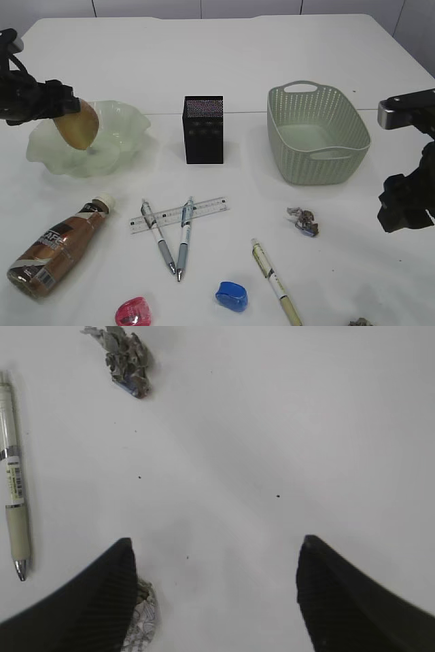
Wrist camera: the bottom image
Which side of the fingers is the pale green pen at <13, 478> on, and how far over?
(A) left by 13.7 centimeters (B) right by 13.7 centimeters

(A)

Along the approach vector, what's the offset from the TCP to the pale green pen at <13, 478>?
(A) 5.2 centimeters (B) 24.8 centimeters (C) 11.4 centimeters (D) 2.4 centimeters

(C)

